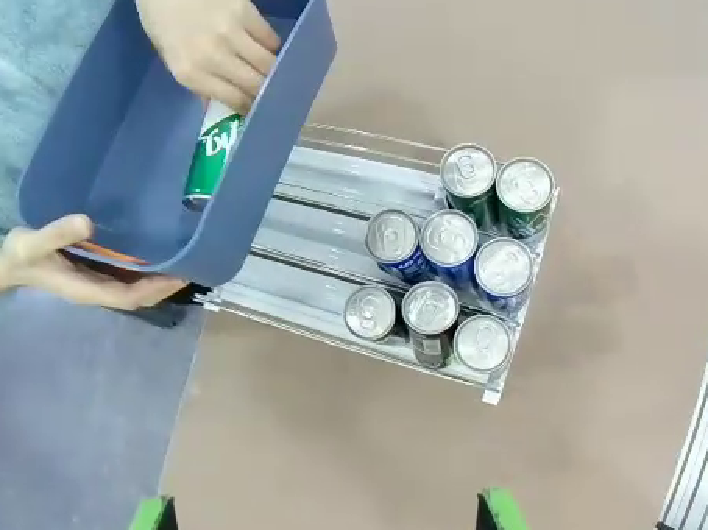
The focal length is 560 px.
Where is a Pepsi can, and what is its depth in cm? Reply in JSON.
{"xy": [448, 242], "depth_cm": 48.4}
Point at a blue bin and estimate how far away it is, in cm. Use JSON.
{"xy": [116, 148], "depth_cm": 50.2}
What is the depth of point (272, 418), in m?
0.675
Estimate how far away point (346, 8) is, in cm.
69.1
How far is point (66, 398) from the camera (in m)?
1.894
